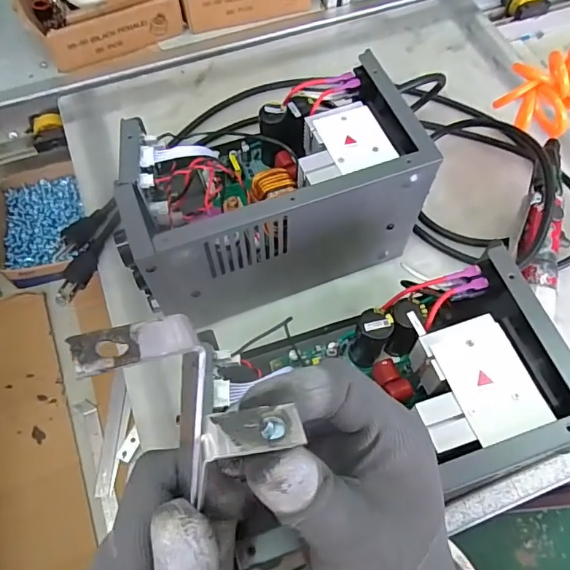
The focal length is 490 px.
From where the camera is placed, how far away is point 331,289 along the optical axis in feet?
1.677

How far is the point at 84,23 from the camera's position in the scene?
1.994 ft

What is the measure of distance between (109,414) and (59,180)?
311 millimetres

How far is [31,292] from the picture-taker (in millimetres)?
583

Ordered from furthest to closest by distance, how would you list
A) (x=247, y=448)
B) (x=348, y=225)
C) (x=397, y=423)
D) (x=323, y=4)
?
(x=323, y=4) → (x=348, y=225) → (x=397, y=423) → (x=247, y=448)

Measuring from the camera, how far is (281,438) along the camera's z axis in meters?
0.163

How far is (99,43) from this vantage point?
63.1 centimetres

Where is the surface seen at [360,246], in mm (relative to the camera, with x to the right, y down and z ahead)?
(74, -37, 480)

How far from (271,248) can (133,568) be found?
26.6 centimetres

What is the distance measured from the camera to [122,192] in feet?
1.231

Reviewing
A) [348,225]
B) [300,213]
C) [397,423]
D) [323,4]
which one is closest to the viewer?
[397,423]

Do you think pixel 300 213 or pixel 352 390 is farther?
pixel 300 213

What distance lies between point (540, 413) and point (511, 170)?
349mm

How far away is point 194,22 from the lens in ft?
2.161

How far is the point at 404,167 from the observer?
390 mm

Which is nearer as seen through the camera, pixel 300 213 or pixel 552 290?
pixel 300 213

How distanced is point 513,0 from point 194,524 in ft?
2.844

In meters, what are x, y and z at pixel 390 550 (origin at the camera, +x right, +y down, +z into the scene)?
(0.038, 0.095, 0.177)

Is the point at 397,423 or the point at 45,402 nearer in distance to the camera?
the point at 397,423

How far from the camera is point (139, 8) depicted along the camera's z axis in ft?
2.030

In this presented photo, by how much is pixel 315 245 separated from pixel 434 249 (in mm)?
159

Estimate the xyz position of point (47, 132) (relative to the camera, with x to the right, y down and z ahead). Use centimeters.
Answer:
(-30.6, -19.7, 63.0)

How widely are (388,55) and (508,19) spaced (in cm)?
24.3
